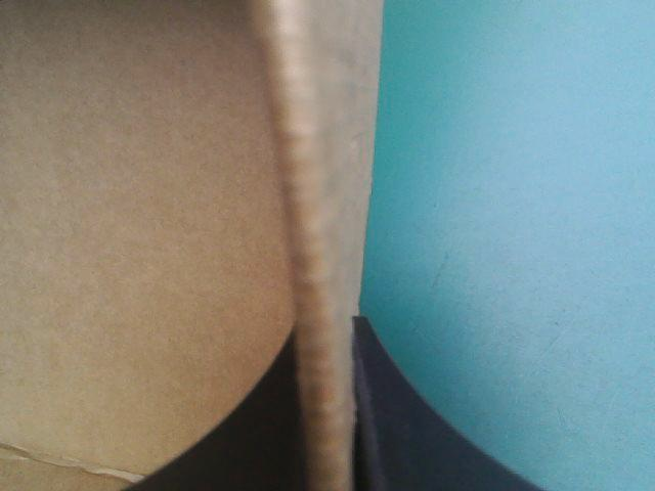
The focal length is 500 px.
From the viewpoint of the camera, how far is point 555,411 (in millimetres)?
308

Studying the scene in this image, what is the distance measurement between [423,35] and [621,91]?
0.506 feet

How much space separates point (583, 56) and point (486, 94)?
2.84 inches

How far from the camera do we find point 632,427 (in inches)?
11.61

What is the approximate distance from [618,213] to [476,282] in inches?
3.96

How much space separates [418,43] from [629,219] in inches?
8.19

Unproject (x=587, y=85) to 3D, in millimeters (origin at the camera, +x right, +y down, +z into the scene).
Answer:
(187, -98, 365)

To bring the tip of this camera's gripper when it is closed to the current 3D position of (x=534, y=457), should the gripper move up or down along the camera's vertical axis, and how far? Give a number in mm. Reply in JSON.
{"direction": "down", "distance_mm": 109}

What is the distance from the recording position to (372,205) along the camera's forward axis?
1.250 ft

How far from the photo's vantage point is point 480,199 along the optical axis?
0.359 metres

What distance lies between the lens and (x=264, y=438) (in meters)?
0.072

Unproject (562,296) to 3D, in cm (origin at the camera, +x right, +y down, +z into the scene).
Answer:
(15.1, 4.8, 32.6)

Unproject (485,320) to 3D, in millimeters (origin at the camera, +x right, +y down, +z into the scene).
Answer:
(105, 65, 335)

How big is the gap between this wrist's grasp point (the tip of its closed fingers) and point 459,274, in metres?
0.243

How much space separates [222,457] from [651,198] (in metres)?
0.347

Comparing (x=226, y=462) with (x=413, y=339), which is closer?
(x=226, y=462)

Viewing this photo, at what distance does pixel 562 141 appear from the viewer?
1.171 feet

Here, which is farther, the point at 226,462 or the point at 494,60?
the point at 494,60

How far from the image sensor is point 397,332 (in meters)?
0.348

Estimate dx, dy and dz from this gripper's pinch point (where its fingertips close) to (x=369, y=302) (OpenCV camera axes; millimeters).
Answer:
(30, 25, 238)

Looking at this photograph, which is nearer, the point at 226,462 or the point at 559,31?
the point at 226,462

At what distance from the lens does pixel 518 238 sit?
1.130 feet

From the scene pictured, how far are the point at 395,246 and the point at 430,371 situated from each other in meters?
0.089

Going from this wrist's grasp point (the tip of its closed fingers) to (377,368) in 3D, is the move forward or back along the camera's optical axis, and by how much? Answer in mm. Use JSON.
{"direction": "back", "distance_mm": 28}

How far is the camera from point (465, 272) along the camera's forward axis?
347 mm
